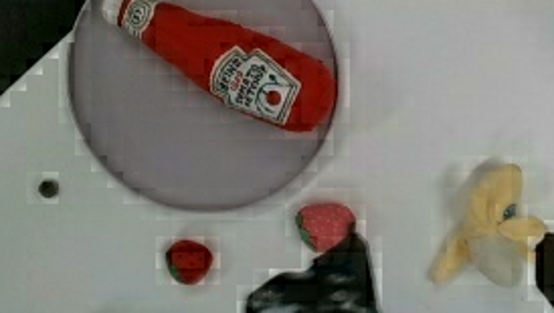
Give me the depth of the table at (504, 43). I need it in metres. Roughly 0.561 metres.
Depth reading at the grey plate at (110, 134) (metres)? Around 0.576 metres.
How far is it from the grey plate at (110, 134) over to the table at (504, 43) (metres)? Roughly 0.369 metres.
depth from camera for the red ketchup bottle at (231, 73)
I need it in metres. It's about 0.522 metres away.
Can you tell if the spot at pixel (132, 152) is more than 0.83 metres away from the camera? Reply YES or NO. NO.
How far from the camera would you say the spot at pixel (100, 166) is (metres)? Roughly 0.582 metres.
